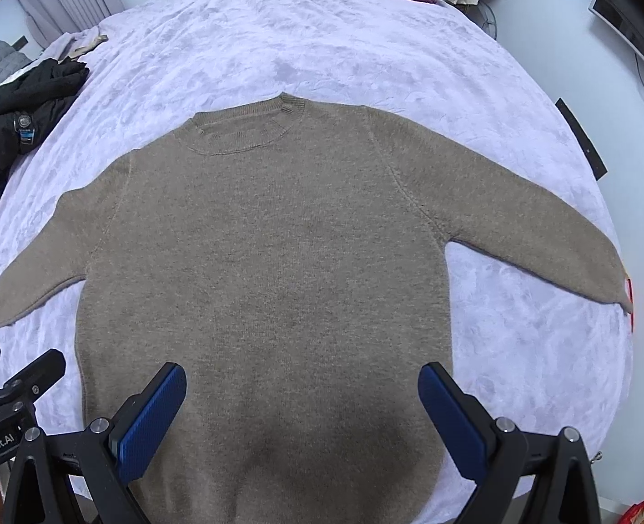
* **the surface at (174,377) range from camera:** 3.8 inches
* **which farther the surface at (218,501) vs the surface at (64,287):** The surface at (64,287)
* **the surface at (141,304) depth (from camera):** 9.3 inches
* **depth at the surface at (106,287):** 9.7 inches
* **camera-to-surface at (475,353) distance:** 8.4 inches
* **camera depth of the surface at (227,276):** 9.5 inches
